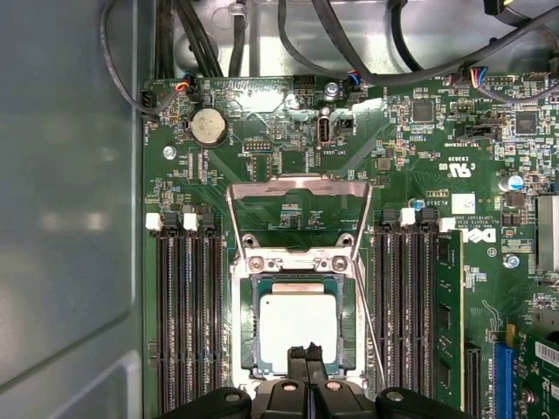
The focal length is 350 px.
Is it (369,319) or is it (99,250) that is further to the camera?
(369,319)

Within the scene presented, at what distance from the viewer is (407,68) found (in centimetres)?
20.9

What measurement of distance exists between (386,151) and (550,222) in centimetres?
9.5

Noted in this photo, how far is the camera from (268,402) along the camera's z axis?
0.09 metres

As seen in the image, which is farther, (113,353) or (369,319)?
(369,319)

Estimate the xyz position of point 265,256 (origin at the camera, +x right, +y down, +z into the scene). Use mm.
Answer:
(-7, 23, 195)

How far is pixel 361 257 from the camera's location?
19.7cm

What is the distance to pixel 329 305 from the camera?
19.0 centimetres

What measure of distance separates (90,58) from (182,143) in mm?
62

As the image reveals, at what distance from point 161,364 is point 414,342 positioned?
5.72 inches

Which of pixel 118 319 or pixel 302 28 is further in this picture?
pixel 302 28

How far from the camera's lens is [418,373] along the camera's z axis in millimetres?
194

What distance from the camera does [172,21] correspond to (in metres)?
0.22

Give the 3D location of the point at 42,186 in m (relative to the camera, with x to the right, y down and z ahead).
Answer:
(-0.086, -0.010, 0.125)

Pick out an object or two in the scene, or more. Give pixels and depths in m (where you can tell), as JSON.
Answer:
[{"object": "dull silver square cpu", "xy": [300, 327], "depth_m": 0.190}, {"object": "thin silver cpu cover", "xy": [298, 184]}]

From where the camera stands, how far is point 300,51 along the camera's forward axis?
0.21m

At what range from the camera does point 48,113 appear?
128mm

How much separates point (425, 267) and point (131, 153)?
17.8cm
